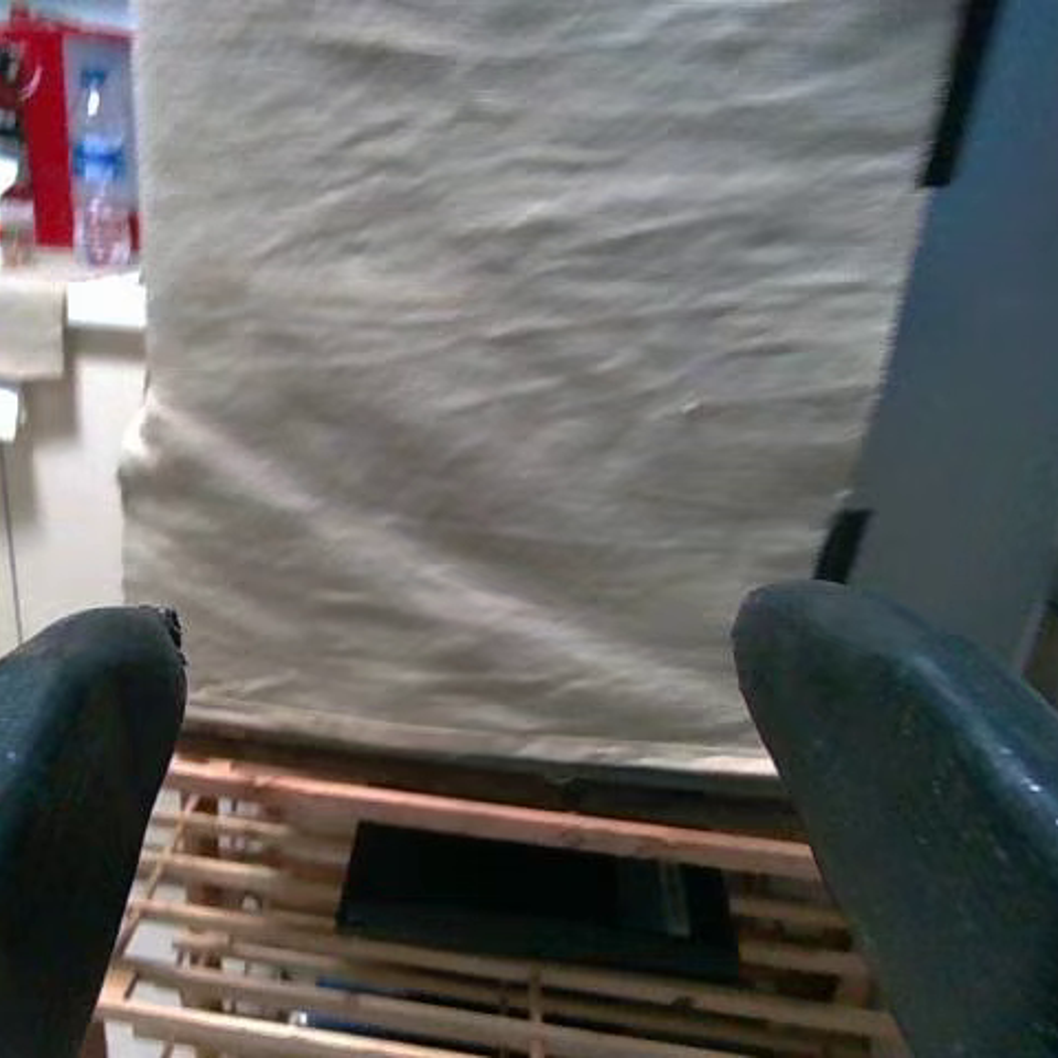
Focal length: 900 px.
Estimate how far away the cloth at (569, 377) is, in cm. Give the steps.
True size ≈ 29.9 cm
Endpoints: (152, 364), (876, 388)
Size in pixels = √((876 - 152)² + (388 - 364)²) = 724 px
Depth = focal length · true size / size in pixels = 900 · 29.9 / 724 = 37.2 cm
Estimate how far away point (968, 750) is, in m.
0.064
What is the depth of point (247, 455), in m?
0.399
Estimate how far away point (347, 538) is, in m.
0.405
